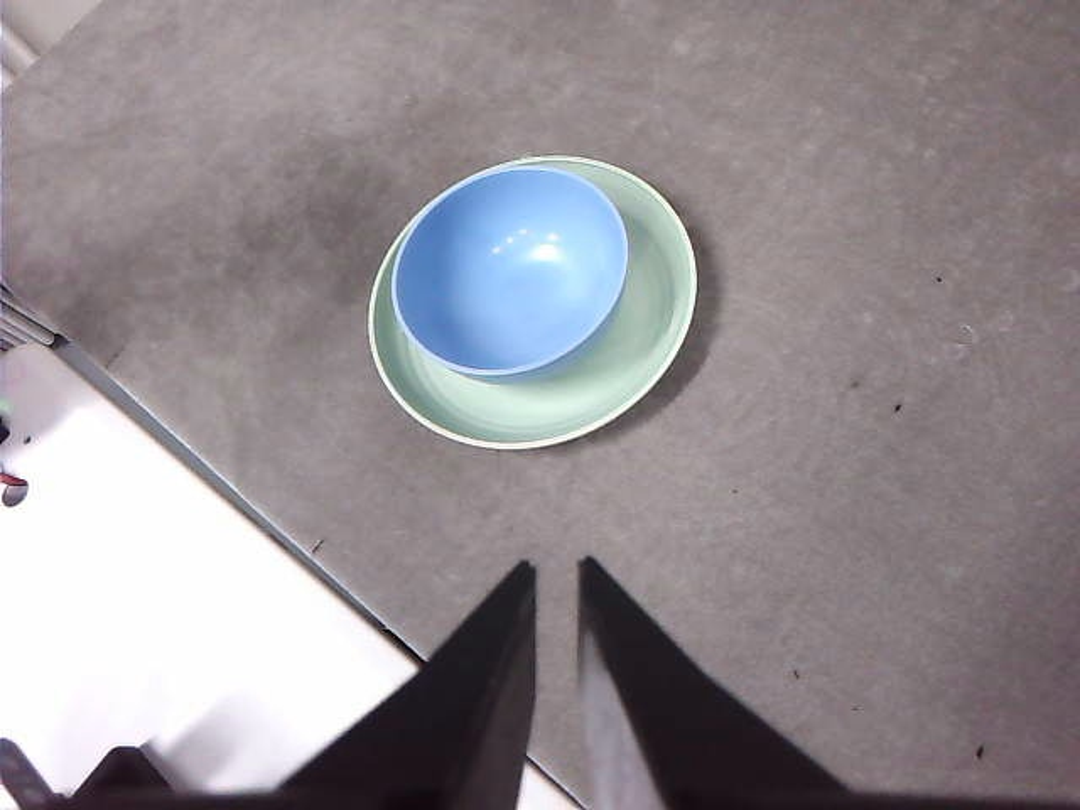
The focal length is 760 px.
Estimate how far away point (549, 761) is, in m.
0.371
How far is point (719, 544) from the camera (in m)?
0.394
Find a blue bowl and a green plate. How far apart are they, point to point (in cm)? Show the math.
Blue bowl: at (512, 260), depth ≈ 46.9 cm
Green plate: at (534, 412), depth ≈ 43.4 cm
Difference across the image ≈ 9.5 cm
Depth difference = 46.9 - 43.4 = 3.5 cm
Total distance = √(difference across the image² + depth difference²) = √(9.5² + 3.5²) = 10.1 cm
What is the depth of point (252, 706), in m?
0.411
